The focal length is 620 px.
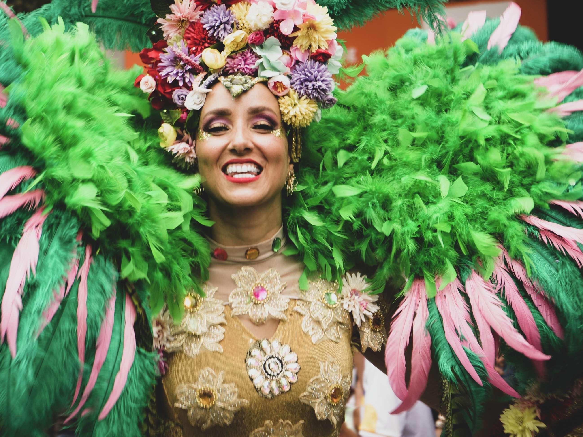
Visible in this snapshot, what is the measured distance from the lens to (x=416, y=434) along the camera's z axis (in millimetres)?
2864

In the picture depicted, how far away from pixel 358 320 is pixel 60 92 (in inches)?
42.0

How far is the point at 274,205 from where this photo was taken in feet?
6.24

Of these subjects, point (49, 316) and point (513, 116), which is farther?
point (513, 116)

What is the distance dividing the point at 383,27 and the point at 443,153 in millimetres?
2660

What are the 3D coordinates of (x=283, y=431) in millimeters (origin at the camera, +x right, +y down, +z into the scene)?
(-22, 588, 1729)

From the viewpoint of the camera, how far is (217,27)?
1727 mm

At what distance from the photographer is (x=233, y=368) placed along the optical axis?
5.56 feet

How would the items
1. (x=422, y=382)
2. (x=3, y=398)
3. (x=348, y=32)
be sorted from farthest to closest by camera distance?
(x=348, y=32) → (x=422, y=382) → (x=3, y=398)

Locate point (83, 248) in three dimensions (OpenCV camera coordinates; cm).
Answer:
(-50, 7, 148)

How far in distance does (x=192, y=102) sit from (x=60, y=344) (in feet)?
2.45

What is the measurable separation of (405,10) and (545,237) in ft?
2.69

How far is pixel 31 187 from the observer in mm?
1398

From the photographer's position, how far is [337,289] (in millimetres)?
1902

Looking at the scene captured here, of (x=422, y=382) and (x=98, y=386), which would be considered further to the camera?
(x=422, y=382)

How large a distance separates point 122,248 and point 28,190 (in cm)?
27

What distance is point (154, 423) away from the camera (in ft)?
5.52

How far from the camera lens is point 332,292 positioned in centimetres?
189

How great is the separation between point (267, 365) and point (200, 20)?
100 cm

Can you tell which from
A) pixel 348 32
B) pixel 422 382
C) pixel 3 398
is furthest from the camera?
pixel 348 32

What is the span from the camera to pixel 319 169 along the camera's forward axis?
79.8 inches

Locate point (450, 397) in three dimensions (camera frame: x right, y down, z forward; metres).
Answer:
(0.43, 0.49, 1.74)

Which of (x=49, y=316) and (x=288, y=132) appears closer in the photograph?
(x=49, y=316)
